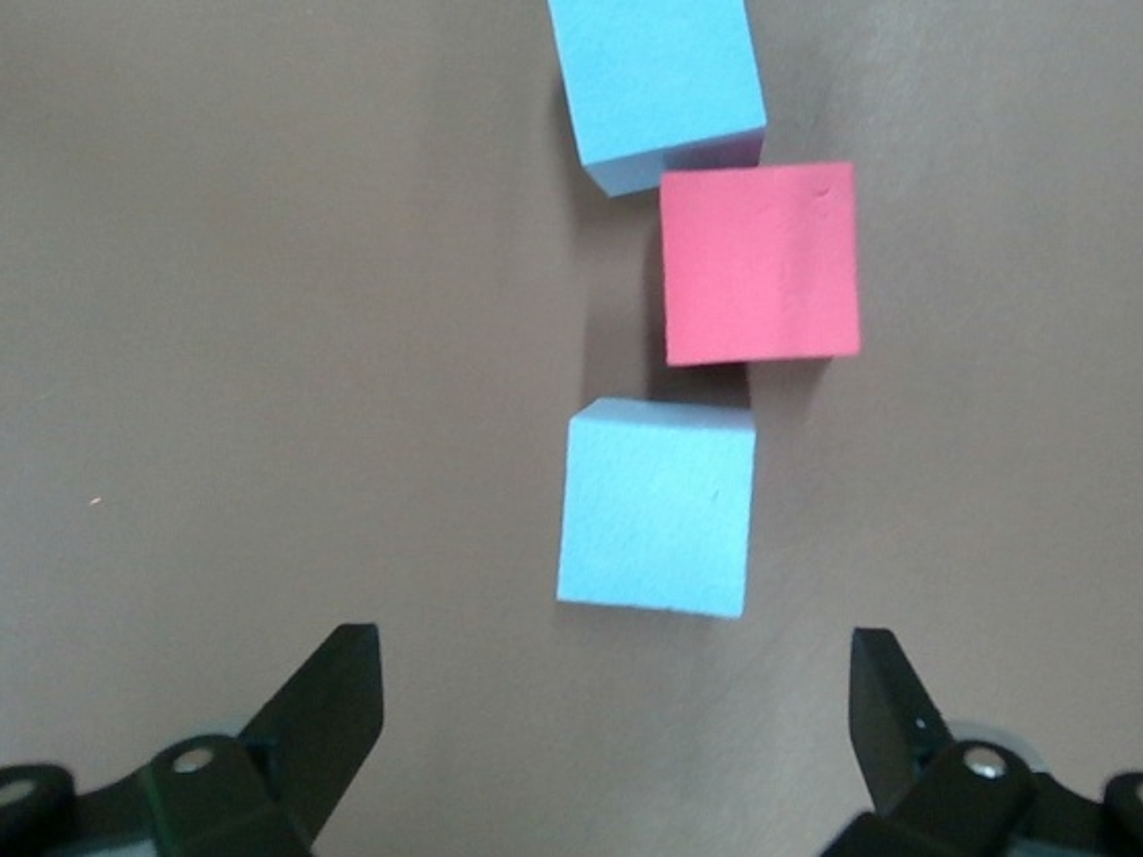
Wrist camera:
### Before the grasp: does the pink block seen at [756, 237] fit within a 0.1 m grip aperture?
Yep

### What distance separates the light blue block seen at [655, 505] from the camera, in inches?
Roughly 9.9 in.

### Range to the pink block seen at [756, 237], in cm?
The pink block seen at [756, 237] sits about 24.7 cm away.

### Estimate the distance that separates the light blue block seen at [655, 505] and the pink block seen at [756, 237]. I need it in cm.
About 8.9 cm.

